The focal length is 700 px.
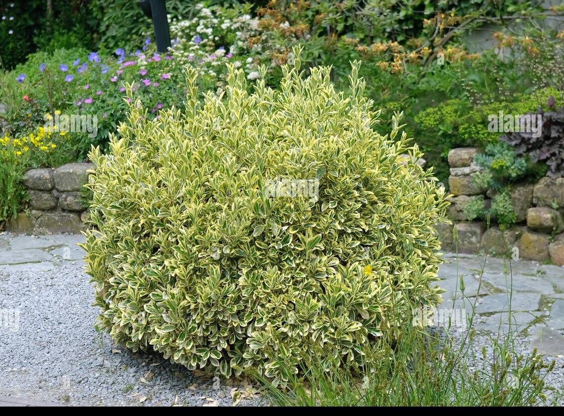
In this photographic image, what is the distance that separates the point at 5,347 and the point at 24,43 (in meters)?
8.48

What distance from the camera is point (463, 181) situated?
5868 millimetres

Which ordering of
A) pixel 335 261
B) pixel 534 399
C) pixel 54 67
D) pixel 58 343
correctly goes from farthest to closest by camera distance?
pixel 54 67
pixel 58 343
pixel 335 261
pixel 534 399

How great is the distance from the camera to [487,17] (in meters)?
7.43

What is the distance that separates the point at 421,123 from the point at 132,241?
333 centimetres

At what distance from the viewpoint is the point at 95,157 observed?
3831 millimetres

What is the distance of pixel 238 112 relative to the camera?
3.66 m

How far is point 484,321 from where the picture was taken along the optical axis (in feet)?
14.1

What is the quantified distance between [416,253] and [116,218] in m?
1.55

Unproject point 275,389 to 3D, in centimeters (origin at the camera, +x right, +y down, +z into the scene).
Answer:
(-3, 78, 303)

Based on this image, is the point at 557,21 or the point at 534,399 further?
the point at 557,21

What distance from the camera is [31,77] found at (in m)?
8.67

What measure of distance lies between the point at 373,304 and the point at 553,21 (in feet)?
17.1

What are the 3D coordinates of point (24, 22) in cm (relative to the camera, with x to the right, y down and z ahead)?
(-422, -305, 1163)

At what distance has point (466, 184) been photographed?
19.2 feet

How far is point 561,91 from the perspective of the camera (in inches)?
229

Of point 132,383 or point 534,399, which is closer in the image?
point 534,399

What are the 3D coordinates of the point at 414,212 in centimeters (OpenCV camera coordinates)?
(69, 2, 366)

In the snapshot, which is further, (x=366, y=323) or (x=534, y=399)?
(x=366, y=323)

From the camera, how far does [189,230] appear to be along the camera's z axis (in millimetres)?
3328

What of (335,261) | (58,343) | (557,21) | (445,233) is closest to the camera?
(335,261)

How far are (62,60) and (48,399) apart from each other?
688cm

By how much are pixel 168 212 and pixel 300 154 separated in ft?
2.31
